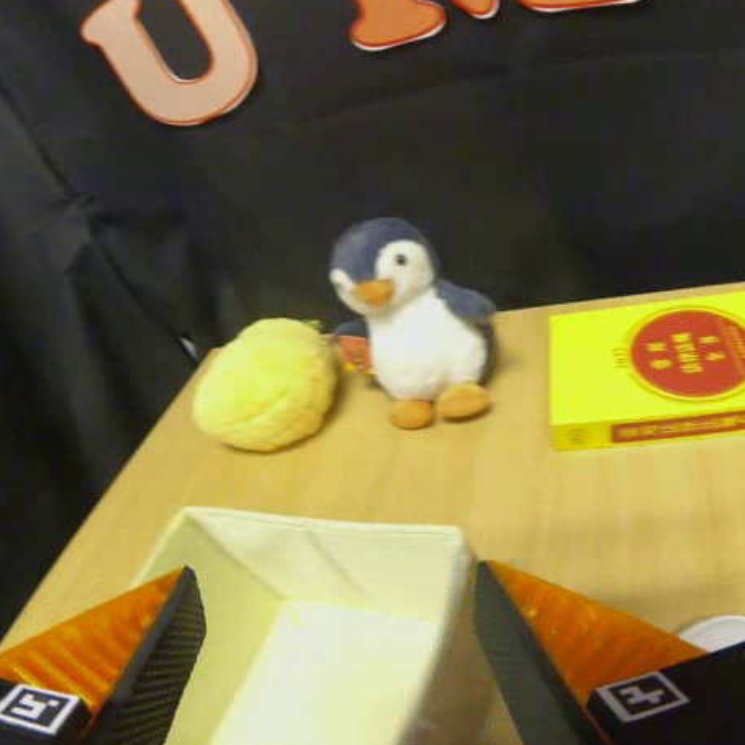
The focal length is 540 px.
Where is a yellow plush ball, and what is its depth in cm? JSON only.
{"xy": [266, 387], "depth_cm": 54.7}
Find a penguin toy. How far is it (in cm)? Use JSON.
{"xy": [411, 321], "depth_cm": 50.6}
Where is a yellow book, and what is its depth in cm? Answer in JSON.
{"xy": [680, 369], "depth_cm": 40.8}
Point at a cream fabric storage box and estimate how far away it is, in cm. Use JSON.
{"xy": [313, 537], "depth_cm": 28.7}
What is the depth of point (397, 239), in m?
0.487
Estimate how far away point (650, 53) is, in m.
0.443
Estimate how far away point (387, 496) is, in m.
0.476
